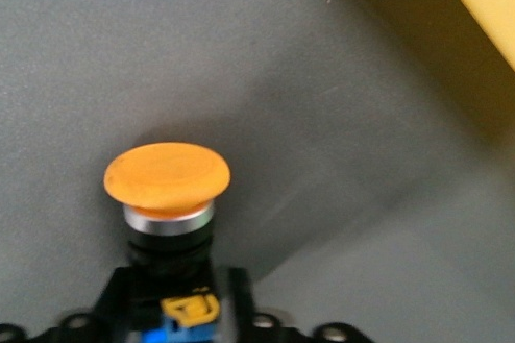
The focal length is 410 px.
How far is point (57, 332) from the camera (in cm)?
11.4
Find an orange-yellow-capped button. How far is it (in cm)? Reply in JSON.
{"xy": [167, 178], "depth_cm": 12.1}
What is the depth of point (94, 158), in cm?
14.2
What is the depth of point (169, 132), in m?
0.142
